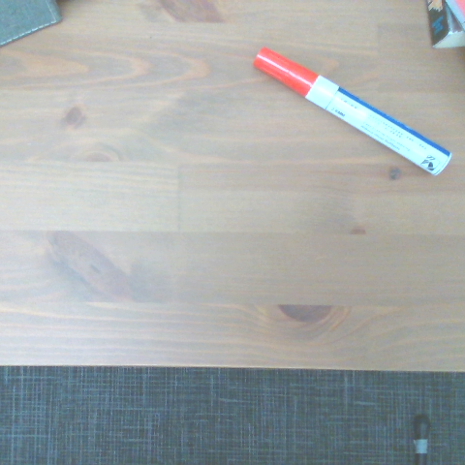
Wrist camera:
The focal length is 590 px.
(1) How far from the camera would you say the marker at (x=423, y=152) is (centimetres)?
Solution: 36.2 cm
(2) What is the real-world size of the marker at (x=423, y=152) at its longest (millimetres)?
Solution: 134 mm
